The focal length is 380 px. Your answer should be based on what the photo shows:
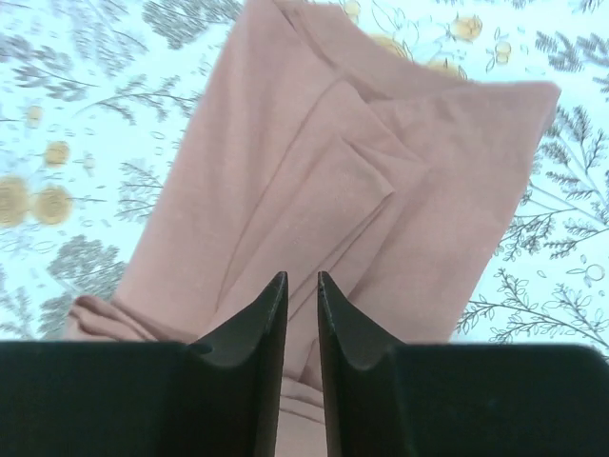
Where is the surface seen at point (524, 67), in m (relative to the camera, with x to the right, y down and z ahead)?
(0.131, -0.099, 0.220)

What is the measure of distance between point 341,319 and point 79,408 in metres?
0.071

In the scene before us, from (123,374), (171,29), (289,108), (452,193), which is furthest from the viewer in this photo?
(171,29)

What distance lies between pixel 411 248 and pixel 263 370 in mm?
155

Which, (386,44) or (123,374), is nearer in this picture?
(123,374)

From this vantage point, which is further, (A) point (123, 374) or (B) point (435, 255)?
(B) point (435, 255)

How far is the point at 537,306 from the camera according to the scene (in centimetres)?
21.2

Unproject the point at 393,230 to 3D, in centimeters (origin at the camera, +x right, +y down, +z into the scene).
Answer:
(5.0, -0.1, 21.0)

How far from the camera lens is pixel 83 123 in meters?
0.272

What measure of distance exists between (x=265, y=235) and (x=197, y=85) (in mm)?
119

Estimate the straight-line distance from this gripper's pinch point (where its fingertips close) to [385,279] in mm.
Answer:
79

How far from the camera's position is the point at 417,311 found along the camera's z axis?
0.673 feet

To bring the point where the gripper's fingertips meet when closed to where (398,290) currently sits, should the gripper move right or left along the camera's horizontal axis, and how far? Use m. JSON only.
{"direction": "right", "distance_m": 0.054}

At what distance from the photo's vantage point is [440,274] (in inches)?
7.93

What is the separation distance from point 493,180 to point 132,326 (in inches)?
9.23

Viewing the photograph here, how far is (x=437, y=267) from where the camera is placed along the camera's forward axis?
0.662 feet

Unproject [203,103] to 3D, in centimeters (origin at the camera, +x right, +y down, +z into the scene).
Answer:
(-6.8, -8.6, 24.8)

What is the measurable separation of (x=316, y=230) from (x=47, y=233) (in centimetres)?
20.3

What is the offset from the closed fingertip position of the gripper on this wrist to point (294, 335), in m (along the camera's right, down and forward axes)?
(-0.005, 0.043, 0.077)

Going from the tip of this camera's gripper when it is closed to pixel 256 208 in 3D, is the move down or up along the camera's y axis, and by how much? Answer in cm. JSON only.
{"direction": "up", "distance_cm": 3.4}

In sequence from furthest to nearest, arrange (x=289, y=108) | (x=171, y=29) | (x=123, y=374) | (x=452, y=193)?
1. (x=171, y=29)
2. (x=289, y=108)
3. (x=452, y=193)
4. (x=123, y=374)

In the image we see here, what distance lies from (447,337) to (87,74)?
0.304 m

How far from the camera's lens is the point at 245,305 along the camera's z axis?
231 mm

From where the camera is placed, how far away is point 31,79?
282mm

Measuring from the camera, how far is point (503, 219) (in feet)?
0.631

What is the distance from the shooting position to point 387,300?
0.211 metres

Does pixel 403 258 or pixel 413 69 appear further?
pixel 413 69
